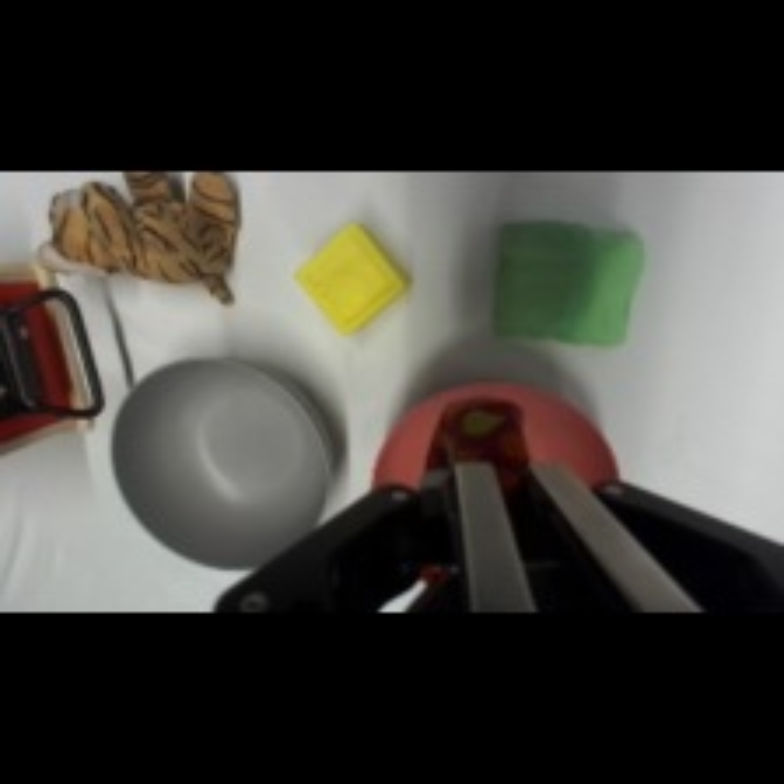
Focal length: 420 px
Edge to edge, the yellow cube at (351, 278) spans 5.6 centimetres.
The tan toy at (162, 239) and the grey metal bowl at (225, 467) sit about 20.1 centimetres from each other.
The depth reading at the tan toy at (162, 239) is 26.3 centimetres.
